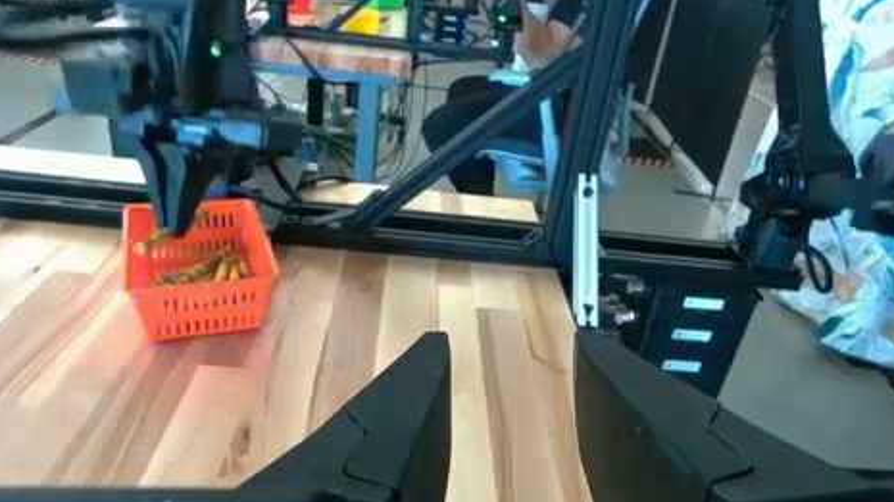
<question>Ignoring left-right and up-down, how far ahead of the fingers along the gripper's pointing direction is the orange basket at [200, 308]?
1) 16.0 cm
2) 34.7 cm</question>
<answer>2</answer>
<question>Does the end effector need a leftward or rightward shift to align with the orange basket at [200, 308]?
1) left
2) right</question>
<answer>1</answer>
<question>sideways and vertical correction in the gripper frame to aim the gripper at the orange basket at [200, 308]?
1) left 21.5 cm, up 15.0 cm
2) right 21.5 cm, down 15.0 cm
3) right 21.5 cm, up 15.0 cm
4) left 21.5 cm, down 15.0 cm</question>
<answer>4</answer>
